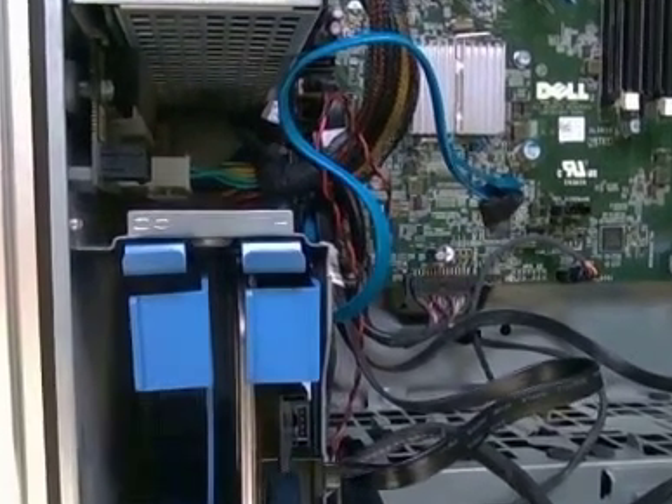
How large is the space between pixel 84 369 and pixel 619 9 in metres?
0.302

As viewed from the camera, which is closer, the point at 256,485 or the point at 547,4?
the point at 256,485

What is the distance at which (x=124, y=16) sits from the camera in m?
0.175

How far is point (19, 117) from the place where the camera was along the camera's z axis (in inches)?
12.19

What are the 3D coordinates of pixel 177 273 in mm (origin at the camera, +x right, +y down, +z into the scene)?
(-43, 6, 183)

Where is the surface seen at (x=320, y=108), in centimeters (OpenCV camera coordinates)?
(-0.7, -6.0, 29.2)

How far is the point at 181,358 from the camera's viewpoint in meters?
0.180

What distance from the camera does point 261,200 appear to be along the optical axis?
10.31 inches

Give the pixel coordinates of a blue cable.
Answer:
(375, 39)

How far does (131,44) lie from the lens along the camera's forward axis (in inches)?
7.88

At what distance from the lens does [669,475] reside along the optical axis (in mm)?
270

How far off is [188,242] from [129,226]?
0.016 metres

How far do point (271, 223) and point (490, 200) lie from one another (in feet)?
0.560

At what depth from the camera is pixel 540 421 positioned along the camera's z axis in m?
0.324

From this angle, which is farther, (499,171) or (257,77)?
(499,171)

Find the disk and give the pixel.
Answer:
(282, 339)

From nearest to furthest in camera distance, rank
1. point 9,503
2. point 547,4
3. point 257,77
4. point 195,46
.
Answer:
point 195,46, point 257,77, point 9,503, point 547,4

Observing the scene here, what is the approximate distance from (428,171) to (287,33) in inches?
5.86

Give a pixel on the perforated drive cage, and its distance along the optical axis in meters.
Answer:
[525, 447], 0.287 meters

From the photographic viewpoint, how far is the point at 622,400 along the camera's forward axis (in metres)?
0.358
